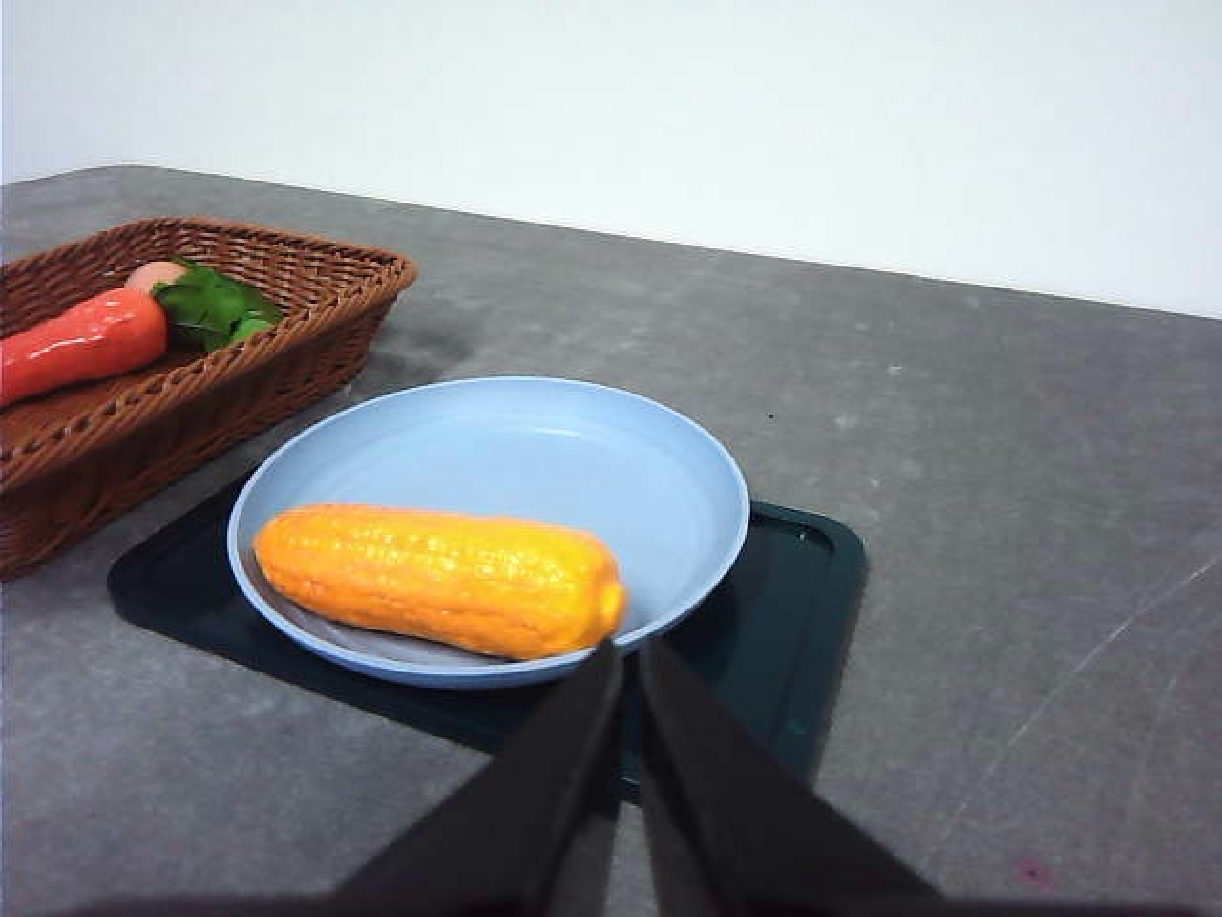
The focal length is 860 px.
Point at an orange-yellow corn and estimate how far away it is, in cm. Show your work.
Position in the image: (443, 575)
Opposite edges: (256, 560), (624, 601)
Span in the image = sqrt((624 - 256)^2 + (601 - 560)^2) = 370 px
True span ≈ 12.9 cm
Distance from the camera = focal length * true span / span in the image = 860 * 12.9 / 370 = 30.0 cm
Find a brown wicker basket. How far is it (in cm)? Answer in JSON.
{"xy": [174, 390], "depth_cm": 34.4}
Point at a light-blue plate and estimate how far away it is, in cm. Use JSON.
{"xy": [554, 461], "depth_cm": 40.6}
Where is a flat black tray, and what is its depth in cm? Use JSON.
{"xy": [800, 572], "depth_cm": 35.1}
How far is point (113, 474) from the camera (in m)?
0.345
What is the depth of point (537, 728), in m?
0.093
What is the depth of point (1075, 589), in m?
0.351
